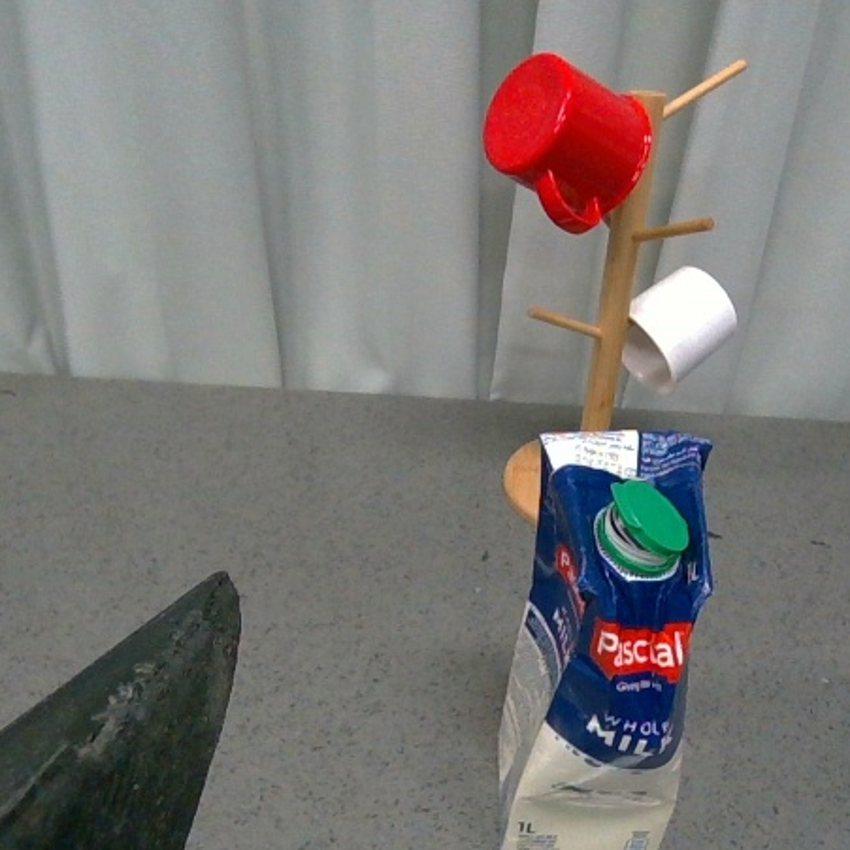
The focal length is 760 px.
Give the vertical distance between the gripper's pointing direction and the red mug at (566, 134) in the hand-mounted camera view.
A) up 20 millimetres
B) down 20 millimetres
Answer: A)
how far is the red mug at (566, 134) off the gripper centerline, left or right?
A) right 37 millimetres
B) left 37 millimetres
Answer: A)
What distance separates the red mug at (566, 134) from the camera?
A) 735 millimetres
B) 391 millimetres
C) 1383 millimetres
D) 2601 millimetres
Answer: B)
